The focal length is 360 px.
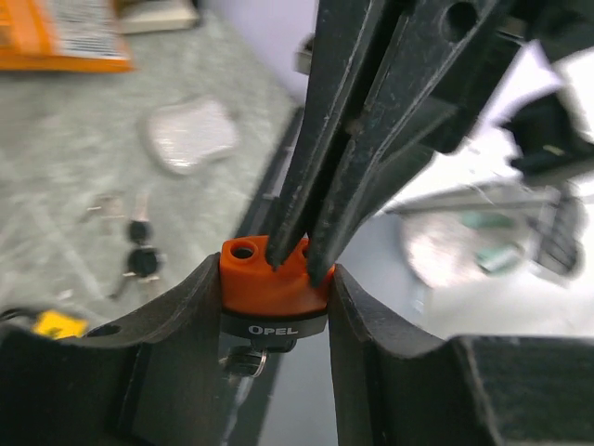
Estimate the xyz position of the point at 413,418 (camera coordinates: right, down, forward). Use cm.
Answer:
(1.7, 2.8, 5.3)

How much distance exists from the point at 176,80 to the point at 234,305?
47.0cm

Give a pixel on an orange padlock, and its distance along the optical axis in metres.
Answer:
(274, 279), 0.125 metres

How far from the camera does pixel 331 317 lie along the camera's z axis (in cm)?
12.9

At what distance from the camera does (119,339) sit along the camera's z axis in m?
0.069

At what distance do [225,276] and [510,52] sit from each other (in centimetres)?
11.8

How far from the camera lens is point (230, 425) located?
437 mm

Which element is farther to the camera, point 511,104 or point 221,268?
point 511,104

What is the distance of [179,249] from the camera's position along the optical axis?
449 millimetres

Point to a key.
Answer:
(243, 360)

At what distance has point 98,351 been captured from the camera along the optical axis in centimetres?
4.9

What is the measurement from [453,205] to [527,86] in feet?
0.879

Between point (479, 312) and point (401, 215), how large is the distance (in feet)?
1.223

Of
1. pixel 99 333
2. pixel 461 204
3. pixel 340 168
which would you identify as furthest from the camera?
pixel 461 204

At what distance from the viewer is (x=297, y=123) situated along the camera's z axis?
0.717 metres

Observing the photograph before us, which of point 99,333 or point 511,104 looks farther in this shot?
point 511,104

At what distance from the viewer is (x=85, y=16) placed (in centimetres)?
35.8

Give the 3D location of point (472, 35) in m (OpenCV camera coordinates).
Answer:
(0.044, -0.047, 0.089)

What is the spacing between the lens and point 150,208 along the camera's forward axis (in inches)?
17.05
